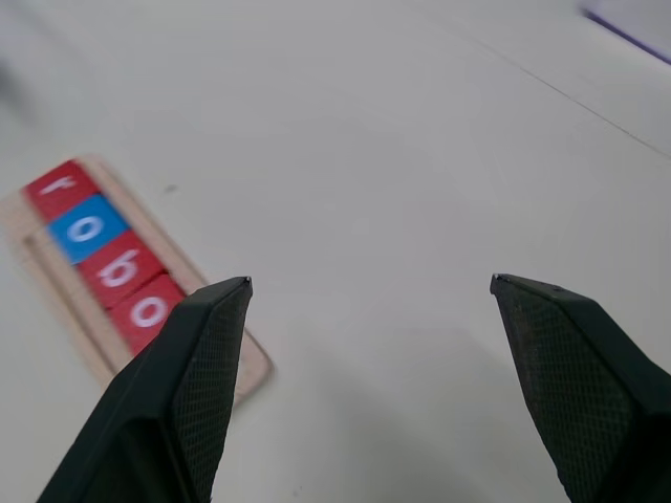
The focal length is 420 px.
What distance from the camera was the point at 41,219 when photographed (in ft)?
0.761

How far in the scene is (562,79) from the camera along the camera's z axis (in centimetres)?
29.7

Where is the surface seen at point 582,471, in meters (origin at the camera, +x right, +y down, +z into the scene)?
(0.041, 0.036, 0.067)

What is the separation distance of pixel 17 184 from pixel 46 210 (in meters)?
0.039

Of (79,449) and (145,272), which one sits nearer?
(79,449)

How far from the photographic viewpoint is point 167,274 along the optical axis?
0.714ft

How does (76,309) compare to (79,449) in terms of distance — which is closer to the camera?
(79,449)

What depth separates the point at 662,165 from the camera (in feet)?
0.853

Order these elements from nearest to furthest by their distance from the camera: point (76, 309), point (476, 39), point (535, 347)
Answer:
point (535, 347) < point (76, 309) < point (476, 39)

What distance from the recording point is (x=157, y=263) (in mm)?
218

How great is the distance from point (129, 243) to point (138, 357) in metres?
0.177

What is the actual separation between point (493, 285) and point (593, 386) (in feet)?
0.154

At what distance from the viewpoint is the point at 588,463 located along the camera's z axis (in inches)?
2.59

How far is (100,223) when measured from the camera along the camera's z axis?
22.7 centimetres

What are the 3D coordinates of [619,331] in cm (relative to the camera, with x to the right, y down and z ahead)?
(4.8, 1.3, 6.8)

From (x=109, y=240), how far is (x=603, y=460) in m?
0.231

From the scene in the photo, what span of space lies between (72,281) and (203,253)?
0.227ft

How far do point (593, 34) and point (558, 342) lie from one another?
355mm

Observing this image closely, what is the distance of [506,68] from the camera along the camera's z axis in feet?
0.990

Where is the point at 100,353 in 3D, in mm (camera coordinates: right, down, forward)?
(-114, 51, 202)

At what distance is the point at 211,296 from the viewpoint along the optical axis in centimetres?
8.4

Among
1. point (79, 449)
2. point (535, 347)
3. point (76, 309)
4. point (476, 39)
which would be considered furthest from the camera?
point (476, 39)

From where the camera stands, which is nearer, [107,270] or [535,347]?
[535,347]
